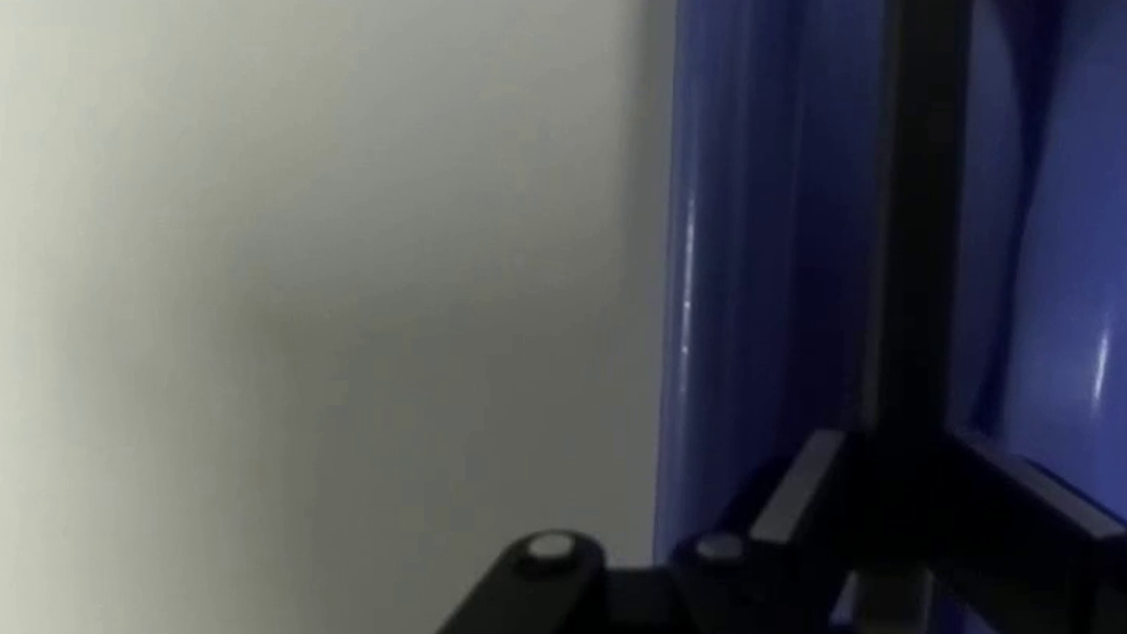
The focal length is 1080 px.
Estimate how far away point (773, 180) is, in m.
0.203
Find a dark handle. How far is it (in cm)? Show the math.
Pixel: (929, 115)
Edges: (883, 115), (965, 120)
Size in the image = √((965 − 883)² + (120 − 115)²) = 82 px
Physical size ≈ 1.1 cm
Distance = focal length × physical size ÷ size in the image = 1080 × 1.1 ÷ 82 = 14.5 cm
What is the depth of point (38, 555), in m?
0.262
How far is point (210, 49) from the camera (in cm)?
21.6
